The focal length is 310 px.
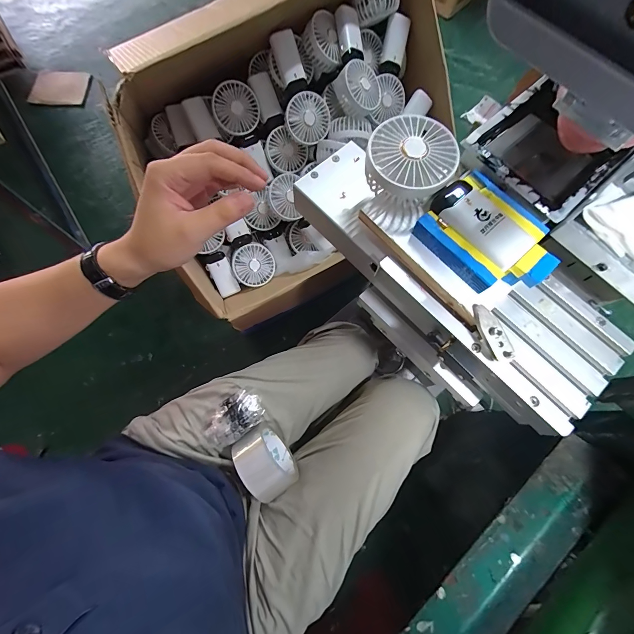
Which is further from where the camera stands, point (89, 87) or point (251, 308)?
point (89, 87)

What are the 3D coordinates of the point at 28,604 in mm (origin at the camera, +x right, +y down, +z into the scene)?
(-155, 155, 169)

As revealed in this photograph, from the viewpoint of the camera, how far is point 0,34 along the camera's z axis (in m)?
1.23

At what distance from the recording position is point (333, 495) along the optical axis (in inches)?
16.48

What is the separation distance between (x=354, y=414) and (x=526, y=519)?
0.982 feet

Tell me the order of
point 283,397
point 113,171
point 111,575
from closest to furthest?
point 111,575, point 283,397, point 113,171

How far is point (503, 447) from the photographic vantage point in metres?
0.85

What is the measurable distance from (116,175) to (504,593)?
1.73 metres

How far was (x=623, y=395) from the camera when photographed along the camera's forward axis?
403 millimetres

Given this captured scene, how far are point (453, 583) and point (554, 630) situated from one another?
0.375ft

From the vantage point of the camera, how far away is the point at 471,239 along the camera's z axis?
11.54 inches

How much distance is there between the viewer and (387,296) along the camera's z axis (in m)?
0.41

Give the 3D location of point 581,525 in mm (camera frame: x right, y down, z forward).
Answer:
(377, 297, 448)

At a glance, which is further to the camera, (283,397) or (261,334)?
(261,334)

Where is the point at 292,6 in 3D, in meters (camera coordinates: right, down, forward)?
(-0.042, -0.518, 0.525)

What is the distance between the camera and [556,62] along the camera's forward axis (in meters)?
0.12

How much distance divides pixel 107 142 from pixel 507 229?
5.558 feet

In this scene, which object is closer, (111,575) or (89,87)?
(111,575)

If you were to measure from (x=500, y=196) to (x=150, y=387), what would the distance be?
1.20 m

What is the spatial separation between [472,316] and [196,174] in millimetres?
291

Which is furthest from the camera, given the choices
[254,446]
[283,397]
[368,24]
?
[368,24]

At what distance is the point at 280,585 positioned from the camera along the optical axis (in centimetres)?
39.5

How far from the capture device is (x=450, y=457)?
924mm
